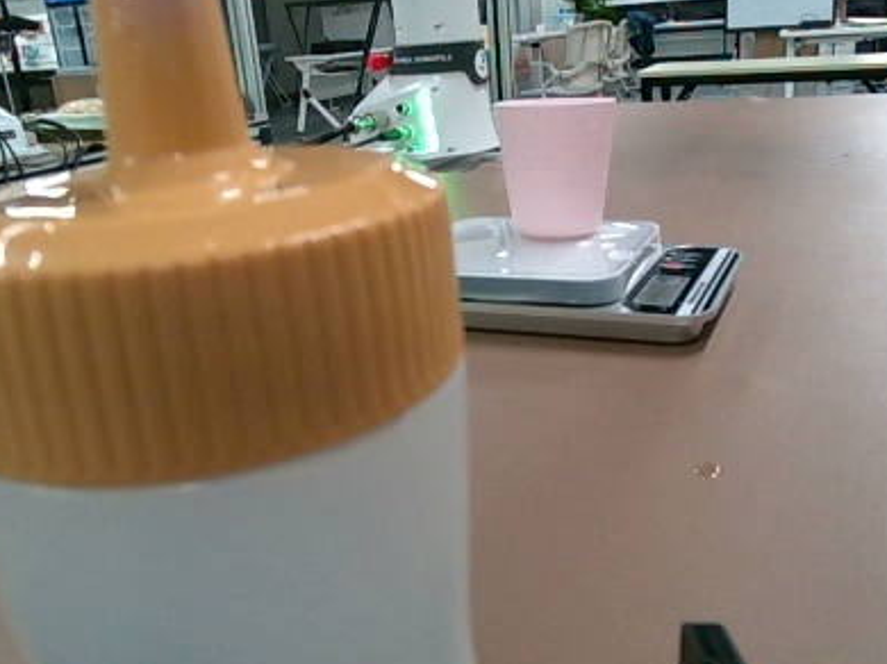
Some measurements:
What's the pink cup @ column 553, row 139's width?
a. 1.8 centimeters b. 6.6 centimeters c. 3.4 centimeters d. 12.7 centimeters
b
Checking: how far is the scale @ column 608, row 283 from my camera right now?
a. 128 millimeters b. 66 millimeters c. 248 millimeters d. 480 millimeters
d
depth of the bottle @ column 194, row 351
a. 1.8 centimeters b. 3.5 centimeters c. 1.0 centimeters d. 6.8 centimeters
d
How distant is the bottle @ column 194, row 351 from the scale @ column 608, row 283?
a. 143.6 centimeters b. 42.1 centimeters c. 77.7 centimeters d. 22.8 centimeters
b
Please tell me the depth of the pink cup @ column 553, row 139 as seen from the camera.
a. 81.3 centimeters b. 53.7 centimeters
b
